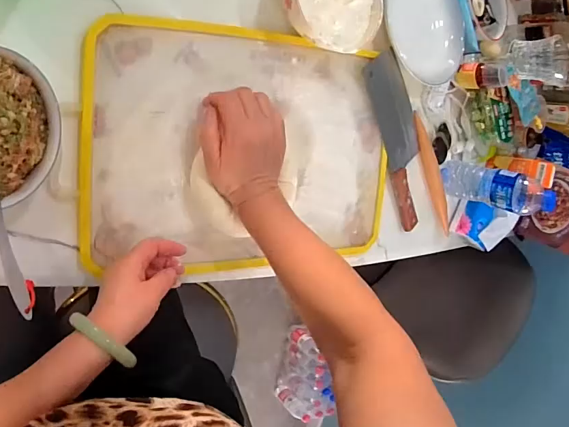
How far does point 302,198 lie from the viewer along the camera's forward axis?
1.852ft

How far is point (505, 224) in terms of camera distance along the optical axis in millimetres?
767

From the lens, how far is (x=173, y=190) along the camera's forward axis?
463 mm

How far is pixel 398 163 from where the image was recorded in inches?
25.34

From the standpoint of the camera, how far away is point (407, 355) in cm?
31.7

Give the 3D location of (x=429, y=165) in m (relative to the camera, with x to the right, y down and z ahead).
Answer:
(0.255, -0.074, 0.695)

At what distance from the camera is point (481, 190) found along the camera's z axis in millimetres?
667

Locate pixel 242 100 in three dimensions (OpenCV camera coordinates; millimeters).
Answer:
(-42, -118, 429)

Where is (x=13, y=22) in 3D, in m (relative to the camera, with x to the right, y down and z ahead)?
(-0.271, -0.197, 0.332)

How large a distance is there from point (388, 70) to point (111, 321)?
49.8 centimetres

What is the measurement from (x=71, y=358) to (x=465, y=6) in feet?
2.539

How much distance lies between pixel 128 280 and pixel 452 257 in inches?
36.64

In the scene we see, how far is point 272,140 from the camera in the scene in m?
0.451

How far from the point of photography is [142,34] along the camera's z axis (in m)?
0.398

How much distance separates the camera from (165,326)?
1.909 ft
